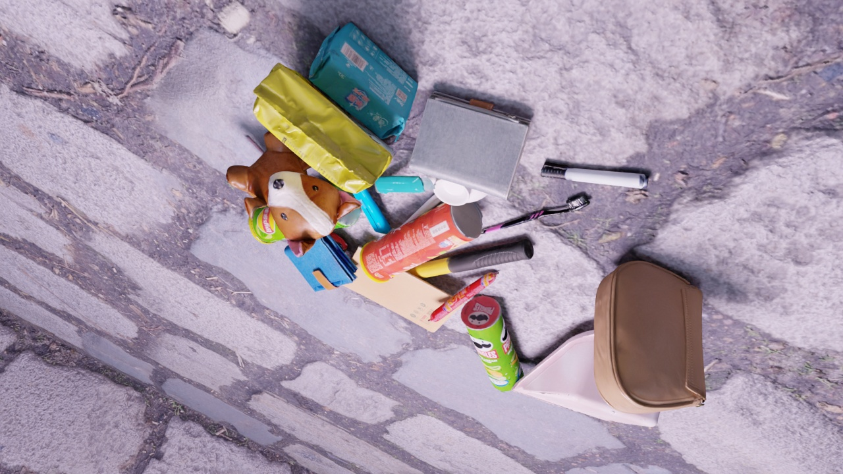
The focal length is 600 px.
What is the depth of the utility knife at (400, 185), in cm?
85.8
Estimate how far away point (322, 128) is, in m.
0.693
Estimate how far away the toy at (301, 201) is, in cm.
88.3
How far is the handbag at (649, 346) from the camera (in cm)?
83.2
